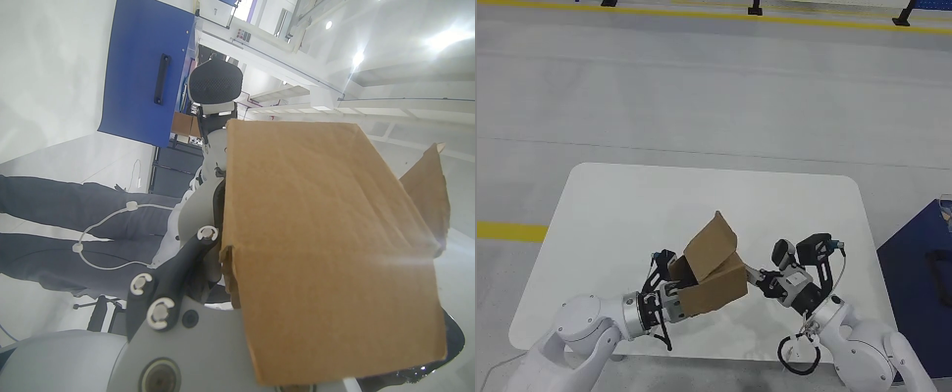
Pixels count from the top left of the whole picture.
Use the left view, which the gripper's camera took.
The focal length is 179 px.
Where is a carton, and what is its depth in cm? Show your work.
Location: (327, 208)
Edges: (319, 122), (339, 379)
Size in pixels = sqrt((339 - 319)^2 + (379 - 122)^2) = 258 px
Actual size ≈ 12.2 cm
Depth = focal length * actual size / size in pixels = 179 * 12.2 / 258 = 8.5 cm
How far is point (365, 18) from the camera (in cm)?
371.6
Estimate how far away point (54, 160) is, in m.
1.23
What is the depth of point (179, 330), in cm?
5.7
